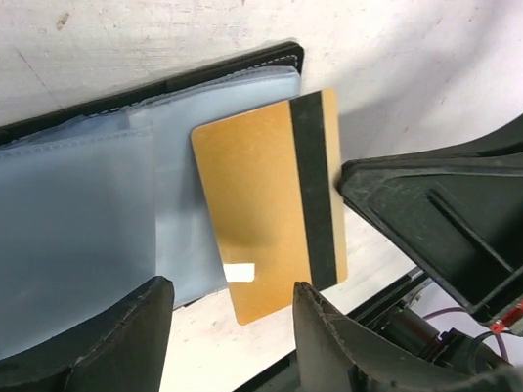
The straight-line distance between the gripper tips and the gold card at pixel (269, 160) is 1.8 in.
